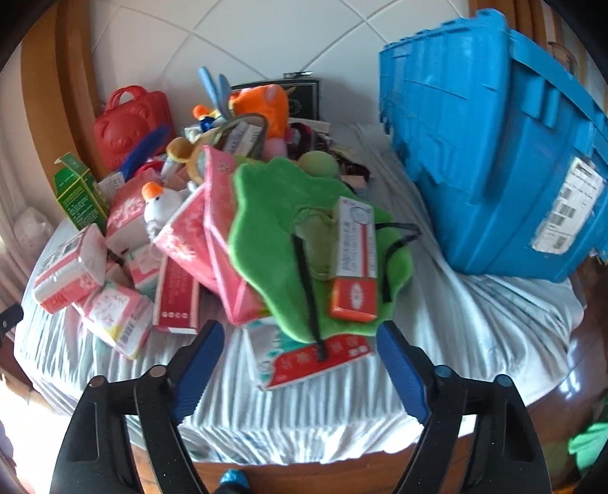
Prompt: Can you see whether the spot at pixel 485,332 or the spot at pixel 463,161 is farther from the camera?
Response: The spot at pixel 485,332

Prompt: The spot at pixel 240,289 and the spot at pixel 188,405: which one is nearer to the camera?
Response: The spot at pixel 188,405

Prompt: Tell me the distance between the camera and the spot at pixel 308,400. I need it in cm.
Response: 19.5 cm

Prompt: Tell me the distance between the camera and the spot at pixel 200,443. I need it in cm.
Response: 17.6 cm

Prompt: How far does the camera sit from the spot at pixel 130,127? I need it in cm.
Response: 58.3 cm

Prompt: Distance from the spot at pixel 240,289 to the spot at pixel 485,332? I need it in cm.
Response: 29.0 cm

